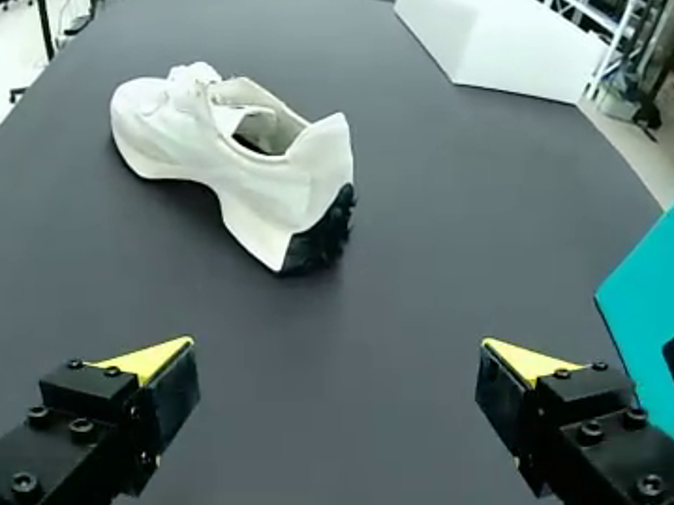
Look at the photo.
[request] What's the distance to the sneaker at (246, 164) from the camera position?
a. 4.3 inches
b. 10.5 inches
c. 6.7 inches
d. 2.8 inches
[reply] b
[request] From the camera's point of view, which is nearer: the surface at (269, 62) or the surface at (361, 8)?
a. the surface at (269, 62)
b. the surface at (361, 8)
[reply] a
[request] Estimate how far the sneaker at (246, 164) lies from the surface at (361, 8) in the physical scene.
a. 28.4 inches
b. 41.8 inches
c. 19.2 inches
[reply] a
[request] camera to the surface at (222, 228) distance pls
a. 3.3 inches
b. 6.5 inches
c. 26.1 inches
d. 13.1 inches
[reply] d
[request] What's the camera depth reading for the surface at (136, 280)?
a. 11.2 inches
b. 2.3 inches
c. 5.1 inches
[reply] a
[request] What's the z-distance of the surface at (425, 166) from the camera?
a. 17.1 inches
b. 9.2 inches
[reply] a
